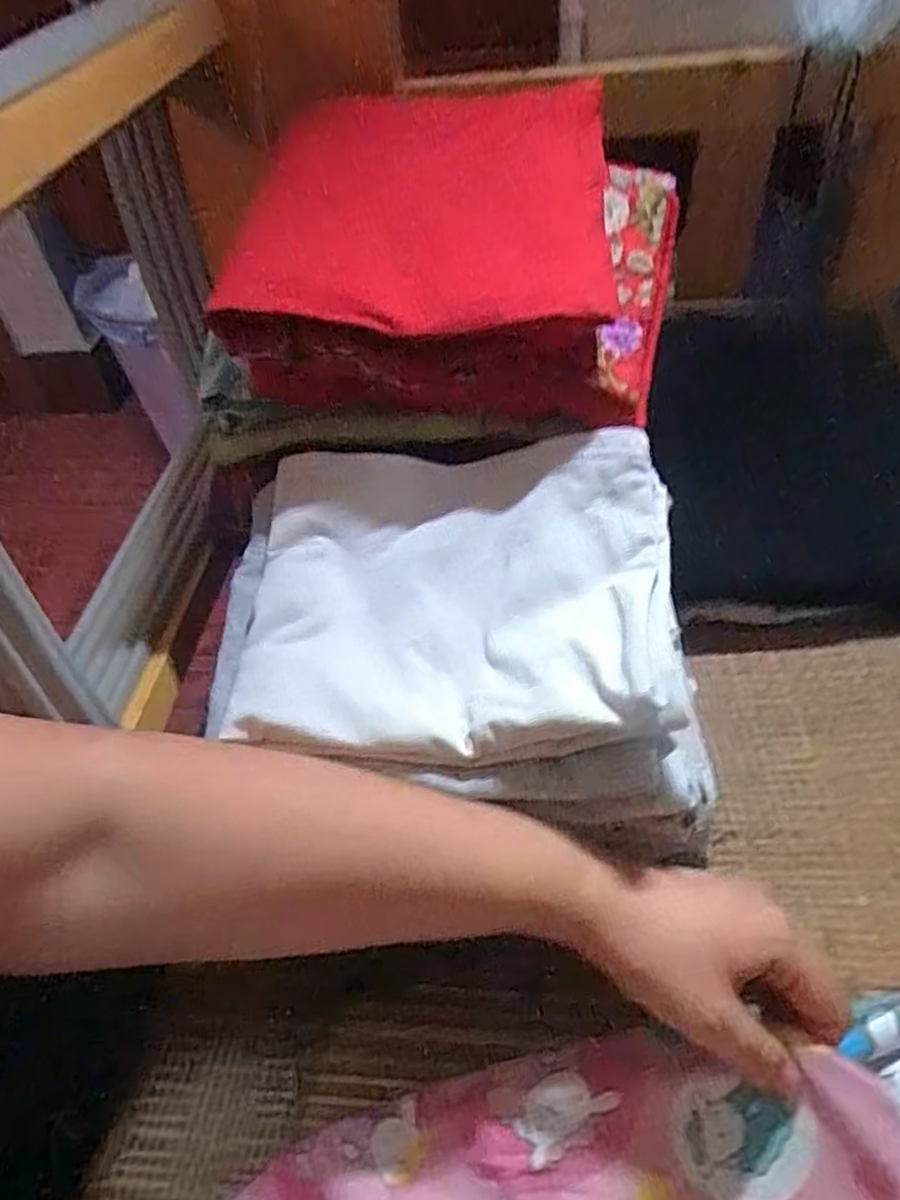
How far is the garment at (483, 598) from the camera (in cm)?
37.3
